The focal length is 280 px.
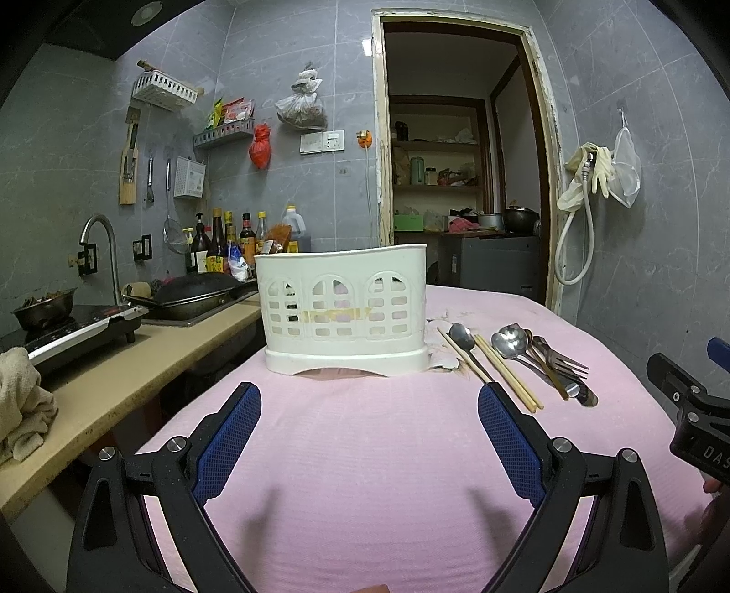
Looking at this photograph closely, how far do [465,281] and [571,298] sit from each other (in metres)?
0.545

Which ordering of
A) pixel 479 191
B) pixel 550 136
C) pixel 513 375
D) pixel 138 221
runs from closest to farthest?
pixel 513 375 → pixel 138 221 → pixel 550 136 → pixel 479 191

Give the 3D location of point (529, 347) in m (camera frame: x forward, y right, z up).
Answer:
(0.316, 0.211, -0.052)

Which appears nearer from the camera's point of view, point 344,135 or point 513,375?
point 513,375

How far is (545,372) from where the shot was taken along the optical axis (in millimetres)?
262

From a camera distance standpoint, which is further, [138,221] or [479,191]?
[479,191]

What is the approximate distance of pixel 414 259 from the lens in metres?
0.265

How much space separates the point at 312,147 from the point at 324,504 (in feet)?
3.548

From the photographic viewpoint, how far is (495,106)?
5.332 feet

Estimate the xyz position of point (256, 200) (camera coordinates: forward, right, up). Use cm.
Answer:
(100.0, -43.8, 42.6)

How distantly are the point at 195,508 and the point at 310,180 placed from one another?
1069 millimetres

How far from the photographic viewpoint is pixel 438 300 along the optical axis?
55.5 cm

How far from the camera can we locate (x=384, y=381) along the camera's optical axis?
269mm

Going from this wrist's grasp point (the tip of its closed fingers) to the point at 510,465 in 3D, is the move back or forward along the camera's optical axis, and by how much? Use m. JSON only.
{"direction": "back", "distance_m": 0.057}

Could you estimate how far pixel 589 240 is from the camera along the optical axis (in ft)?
2.525

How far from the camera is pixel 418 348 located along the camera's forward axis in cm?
28.7

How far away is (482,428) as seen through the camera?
0.187 meters

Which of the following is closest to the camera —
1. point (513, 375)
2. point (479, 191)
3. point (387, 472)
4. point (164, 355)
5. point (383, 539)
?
point (383, 539)

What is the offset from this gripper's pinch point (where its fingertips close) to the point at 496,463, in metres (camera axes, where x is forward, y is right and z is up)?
(0.018, 0.086, -0.068)

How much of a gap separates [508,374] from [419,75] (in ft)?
8.011

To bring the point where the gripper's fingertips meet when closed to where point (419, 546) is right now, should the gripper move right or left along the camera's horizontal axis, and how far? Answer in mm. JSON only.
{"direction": "right", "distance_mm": 26}

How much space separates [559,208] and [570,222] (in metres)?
0.066

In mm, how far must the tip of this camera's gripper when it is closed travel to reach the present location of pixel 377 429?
88

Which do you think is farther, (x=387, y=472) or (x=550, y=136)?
(x=550, y=136)

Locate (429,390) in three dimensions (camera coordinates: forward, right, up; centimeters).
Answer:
(24.9, 5.9, -7.7)

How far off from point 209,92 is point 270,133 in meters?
0.442

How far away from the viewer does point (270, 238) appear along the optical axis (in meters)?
0.954
